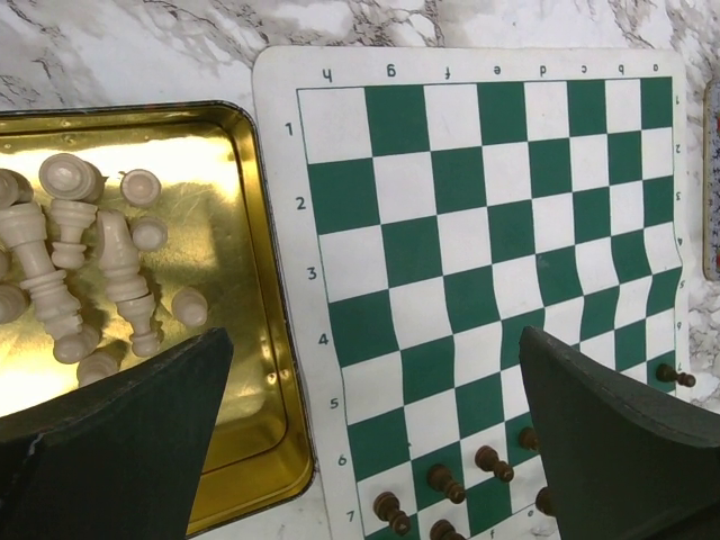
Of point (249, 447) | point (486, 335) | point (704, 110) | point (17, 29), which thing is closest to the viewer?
point (17, 29)

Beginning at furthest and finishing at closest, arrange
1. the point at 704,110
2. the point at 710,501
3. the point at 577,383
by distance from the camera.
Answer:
the point at 704,110, the point at 577,383, the point at 710,501

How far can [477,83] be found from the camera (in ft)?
0.95

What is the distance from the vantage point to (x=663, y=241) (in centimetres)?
37.0

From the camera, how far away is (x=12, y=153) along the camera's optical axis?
0.20 m

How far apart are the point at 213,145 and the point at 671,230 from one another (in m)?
0.35

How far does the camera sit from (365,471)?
11.33 inches

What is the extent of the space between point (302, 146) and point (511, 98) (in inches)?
5.51

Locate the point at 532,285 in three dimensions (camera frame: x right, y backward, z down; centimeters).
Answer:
(11.7, -32.2, 1.0)

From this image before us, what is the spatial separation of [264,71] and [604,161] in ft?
0.79

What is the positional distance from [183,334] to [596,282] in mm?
280

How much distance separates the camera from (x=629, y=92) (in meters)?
0.34

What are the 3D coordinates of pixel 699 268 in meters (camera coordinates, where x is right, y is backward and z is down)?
(0.293, -0.397, -0.002)

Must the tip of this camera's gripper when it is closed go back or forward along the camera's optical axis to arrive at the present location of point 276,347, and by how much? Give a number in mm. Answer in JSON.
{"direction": "forward", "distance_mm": 101}

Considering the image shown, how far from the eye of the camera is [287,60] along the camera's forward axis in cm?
24.6

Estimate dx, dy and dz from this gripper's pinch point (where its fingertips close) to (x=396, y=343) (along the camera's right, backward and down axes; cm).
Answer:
(1.8, -13.7, 2.3)

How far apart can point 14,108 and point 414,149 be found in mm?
185

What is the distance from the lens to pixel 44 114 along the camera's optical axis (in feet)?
0.56

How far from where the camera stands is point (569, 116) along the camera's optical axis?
320 millimetres

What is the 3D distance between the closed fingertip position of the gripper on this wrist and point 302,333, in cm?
12.1

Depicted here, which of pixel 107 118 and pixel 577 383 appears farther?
pixel 107 118

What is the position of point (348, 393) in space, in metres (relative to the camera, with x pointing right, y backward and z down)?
(-0.006, -0.277, 0.070)

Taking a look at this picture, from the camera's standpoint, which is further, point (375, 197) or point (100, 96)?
point (375, 197)

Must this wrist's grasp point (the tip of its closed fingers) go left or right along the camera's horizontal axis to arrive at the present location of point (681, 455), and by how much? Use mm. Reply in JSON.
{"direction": "right", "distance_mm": 40}

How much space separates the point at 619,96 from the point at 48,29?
0.34 meters

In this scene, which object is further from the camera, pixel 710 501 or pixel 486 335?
pixel 486 335

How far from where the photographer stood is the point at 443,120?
11.15 inches
